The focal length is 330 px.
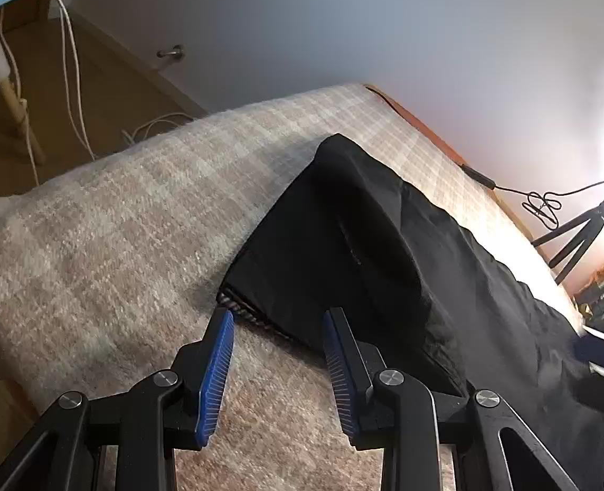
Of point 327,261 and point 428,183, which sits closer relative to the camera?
point 327,261

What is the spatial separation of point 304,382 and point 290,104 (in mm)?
260

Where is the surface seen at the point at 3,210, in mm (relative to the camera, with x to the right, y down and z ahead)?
(-145, -15, 107)

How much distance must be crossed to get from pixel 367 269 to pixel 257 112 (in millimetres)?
169

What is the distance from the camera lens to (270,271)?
15.8cm

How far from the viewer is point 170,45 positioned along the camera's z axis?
0.701 metres

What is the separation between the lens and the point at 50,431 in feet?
0.160

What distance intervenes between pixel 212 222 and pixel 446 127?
0.527 meters

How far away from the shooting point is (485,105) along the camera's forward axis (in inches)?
18.73

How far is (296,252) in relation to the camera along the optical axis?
17.3 centimetres

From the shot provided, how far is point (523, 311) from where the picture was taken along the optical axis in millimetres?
266

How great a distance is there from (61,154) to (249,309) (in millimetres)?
645

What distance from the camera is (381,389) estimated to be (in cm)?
7.4

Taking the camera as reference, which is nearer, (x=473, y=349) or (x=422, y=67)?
(x=473, y=349)

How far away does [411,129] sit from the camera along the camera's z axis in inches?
17.86

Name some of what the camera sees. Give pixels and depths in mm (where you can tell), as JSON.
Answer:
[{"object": "beige checked blanket", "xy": [115, 252], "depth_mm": 130}, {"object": "small tripod", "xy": [585, 234]}]

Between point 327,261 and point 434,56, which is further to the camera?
point 434,56

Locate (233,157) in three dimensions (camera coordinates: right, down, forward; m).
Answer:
(-0.046, -0.059, 0.209)
